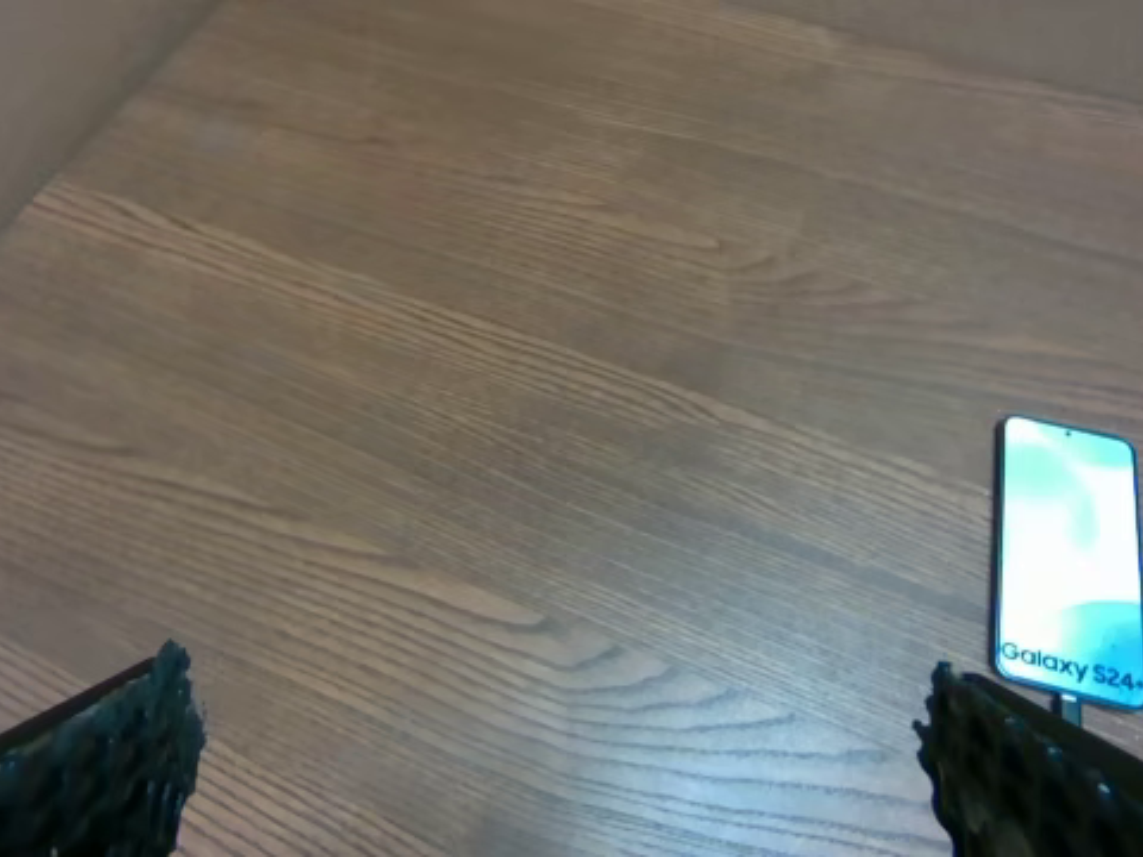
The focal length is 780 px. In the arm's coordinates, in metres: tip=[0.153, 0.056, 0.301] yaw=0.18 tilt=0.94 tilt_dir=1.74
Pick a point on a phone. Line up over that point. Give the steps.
Phone: at (1072, 622)
Where the gripper would land: (548, 801)
Offset right in the picture ≈ 0.274 m
Offset up in the picture ≈ 0.087 m
Picture right, in the arm's axes = (cos(yaw), sin(yaw)) = (cos(0.18), sin(0.18)) = (0.984, 0.179)
Picture up, in the arm's axes = (-sin(yaw), cos(yaw)) = (-0.179, 0.984)
Move = offset right × picture right + offset up × picture up = 0.274 × (0.984, 0.179) + 0.087 × (-0.179, 0.984) = (0.254, 0.135) m
New position = tip + move = (0.153, 0.056) + (0.254, 0.135) = (0.407, 0.191) m
Length of the move = √(0.254² + 0.135²) = 0.288 m
Lined up to begin with (within 0.02 m)? 0.288 ≥ 0.02, so no
